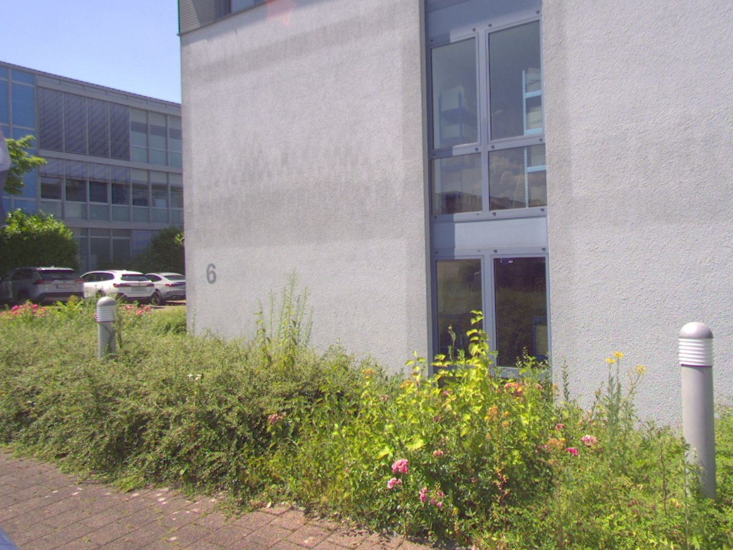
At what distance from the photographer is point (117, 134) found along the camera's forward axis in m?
32.5

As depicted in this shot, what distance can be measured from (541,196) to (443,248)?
1632 mm

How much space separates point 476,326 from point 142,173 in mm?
29682

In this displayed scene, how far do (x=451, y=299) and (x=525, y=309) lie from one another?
3307 mm

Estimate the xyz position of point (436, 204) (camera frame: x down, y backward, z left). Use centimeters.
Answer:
(-109, -840, -112)

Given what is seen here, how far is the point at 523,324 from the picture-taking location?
1087cm

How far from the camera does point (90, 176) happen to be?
103 feet

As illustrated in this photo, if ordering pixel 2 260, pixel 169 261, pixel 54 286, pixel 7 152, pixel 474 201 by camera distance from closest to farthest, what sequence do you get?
pixel 474 201 < pixel 7 152 < pixel 54 286 < pixel 2 260 < pixel 169 261

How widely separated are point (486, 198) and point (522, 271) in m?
3.33

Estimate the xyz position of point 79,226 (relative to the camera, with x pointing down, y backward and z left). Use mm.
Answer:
(-2631, -30866, 15803)

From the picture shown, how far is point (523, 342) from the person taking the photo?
1010 centimetres

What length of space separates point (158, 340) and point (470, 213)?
4.72 metres

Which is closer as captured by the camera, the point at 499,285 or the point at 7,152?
the point at 499,285

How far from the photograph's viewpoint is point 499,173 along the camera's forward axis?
8.55 meters

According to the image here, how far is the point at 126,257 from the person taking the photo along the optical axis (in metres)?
33.0

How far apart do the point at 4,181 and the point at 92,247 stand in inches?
894

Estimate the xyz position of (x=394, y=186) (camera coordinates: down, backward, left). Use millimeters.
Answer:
(-1339, -8352, -461)

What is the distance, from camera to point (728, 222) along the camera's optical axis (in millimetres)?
5798

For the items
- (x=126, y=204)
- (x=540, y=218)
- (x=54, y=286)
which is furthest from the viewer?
(x=126, y=204)

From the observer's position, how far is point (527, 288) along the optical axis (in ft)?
35.6

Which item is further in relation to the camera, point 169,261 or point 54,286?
point 169,261

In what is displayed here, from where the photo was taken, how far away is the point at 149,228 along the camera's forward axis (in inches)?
1331
